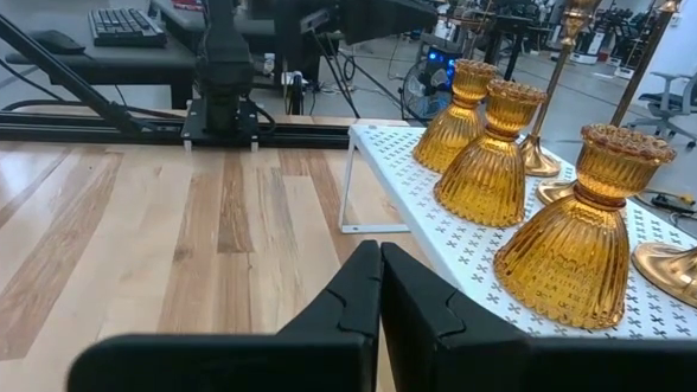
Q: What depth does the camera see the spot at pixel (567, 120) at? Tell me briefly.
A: Around 3.738 m.
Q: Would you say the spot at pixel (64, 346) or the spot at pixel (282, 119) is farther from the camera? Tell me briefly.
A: The spot at pixel (282, 119), it's more distant.
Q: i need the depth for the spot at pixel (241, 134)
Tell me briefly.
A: Maybe 0.646 m.
